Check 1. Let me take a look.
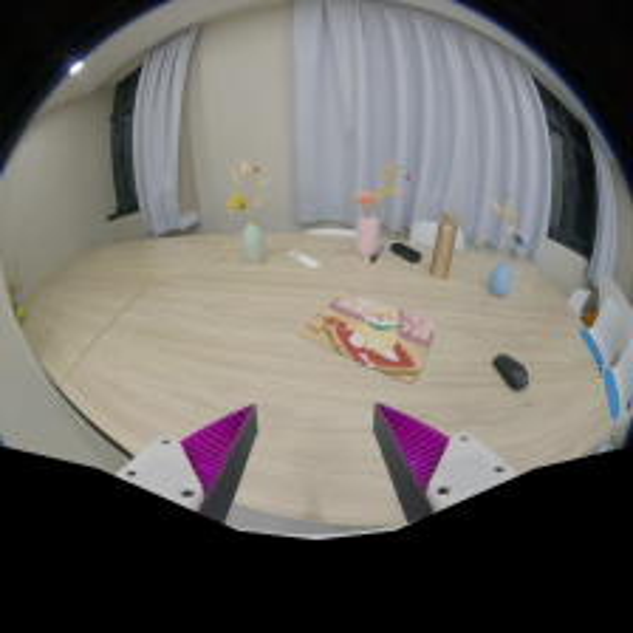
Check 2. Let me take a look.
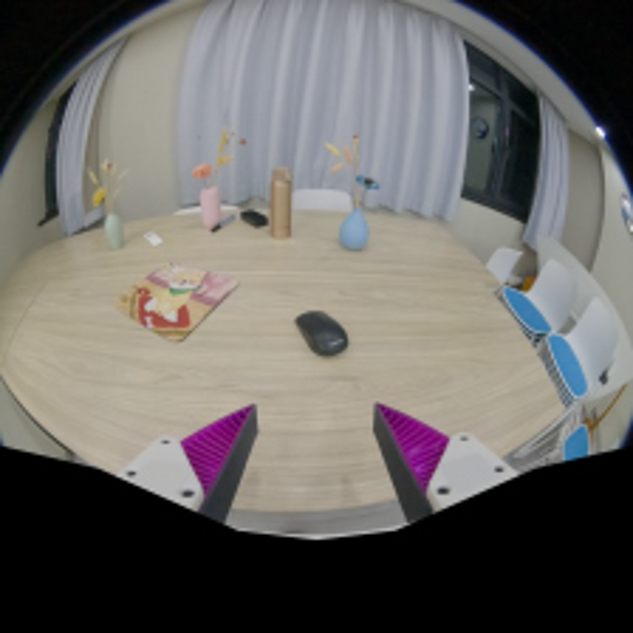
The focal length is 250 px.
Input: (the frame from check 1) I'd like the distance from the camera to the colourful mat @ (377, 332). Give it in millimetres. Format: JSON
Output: {"estimate_mm": 528}
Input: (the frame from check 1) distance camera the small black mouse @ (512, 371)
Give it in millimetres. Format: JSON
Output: {"estimate_mm": 381}
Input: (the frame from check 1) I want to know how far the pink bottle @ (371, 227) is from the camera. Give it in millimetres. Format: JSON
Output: {"estimate_mm": 769}
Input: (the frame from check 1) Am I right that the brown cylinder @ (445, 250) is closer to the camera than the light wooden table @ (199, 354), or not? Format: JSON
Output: {"estimate": false}
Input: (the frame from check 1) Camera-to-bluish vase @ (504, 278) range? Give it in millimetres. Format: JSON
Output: {"estimate_mm": 603}
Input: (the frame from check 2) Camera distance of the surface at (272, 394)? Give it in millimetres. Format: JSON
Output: {"estimate_mm": 333}
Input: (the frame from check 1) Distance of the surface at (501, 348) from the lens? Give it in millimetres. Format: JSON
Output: {"estimate_mm": 471}
